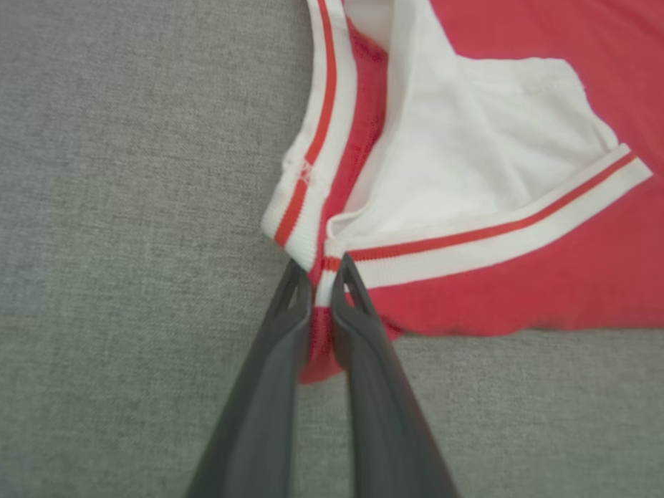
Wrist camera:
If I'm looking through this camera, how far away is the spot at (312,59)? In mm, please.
148 millimeters
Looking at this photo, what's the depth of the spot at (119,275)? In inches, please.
4.3 inches
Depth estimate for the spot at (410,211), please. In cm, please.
13.3 centimeters
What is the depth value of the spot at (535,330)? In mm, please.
137 millimeters
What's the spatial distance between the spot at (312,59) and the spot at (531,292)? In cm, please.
13.0 centimeters
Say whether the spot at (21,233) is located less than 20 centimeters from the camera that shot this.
yes
